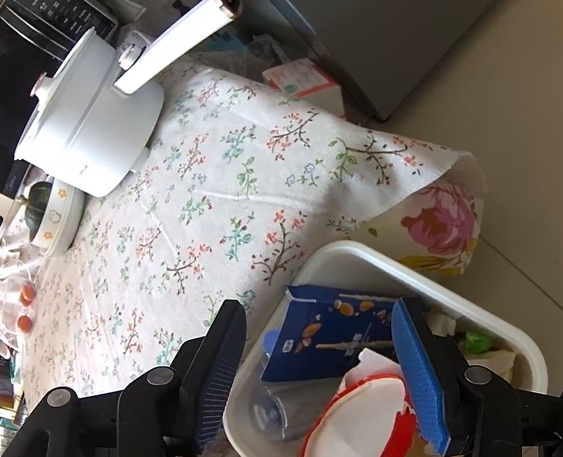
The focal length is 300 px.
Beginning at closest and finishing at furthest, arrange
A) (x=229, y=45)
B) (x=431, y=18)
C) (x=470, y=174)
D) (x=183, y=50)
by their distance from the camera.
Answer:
(x=470, y=174) → (x=183, y=50) → (x=431, y=18) → (x=229, y=45)

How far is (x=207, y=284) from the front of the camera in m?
0.30

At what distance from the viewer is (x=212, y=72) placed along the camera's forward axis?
0.47 meters

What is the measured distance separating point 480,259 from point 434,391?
1.441 feet

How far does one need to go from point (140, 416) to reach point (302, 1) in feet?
1.51

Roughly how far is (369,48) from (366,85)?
0.06 metres

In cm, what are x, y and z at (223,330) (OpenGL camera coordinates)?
(-1.7, -3.0, -9.9)

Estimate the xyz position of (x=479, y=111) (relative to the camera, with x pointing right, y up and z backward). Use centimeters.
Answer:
(33.6, 20.0, -50.2)

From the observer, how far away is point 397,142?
10.02 inches

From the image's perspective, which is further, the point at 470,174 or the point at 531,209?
the point at 531,209

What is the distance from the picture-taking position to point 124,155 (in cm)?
47.2

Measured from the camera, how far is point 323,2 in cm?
39.0

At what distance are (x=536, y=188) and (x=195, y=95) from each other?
0.52 m

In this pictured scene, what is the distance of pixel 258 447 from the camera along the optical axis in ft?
0.94

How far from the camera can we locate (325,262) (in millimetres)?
293

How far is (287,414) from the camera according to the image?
281mm

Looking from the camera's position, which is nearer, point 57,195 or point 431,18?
point 431,18

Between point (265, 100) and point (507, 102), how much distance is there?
1.400 ft

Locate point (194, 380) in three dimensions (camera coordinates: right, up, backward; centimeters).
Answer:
(-2.2, -3.8, -7.9)

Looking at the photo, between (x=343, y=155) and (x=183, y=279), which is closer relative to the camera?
(x=343, y=155)

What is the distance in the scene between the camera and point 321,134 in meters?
0.28

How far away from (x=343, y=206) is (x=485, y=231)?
0.974 ft

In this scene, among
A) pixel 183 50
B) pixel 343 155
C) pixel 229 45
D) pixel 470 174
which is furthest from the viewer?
pixel 229 45
